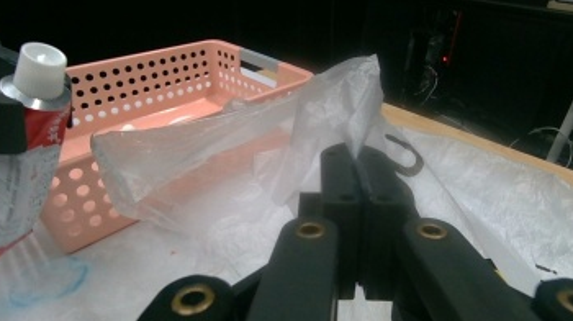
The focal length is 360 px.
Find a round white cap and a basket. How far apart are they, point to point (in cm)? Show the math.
Round white cap: pixel (41, 64), depth ~ 12.6 cm
Basket: pixel (153, 89), depth ~ 47.0 cm
Gap in the image plane ~ 13.9 cm
Depth gap = 47.0 - 12.6 = 34.4 cm
Distance = sqrt(gap in the image plane**2 + depth gap**2) = sqrt(13.9**2 + 34.4**2) = 37.1 cm
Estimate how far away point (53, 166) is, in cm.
16.2
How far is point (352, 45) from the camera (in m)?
1.407
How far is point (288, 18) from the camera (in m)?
1.439
